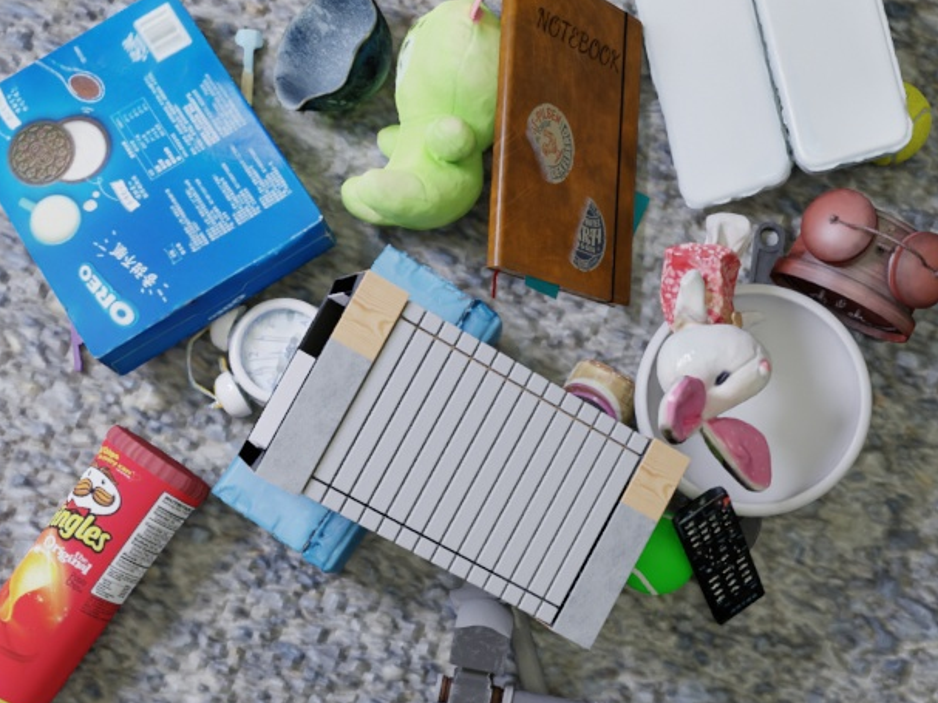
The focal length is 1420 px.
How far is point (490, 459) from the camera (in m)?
0.892
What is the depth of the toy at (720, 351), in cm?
100.9
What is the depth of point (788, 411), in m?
1.053
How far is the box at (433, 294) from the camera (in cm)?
107.0
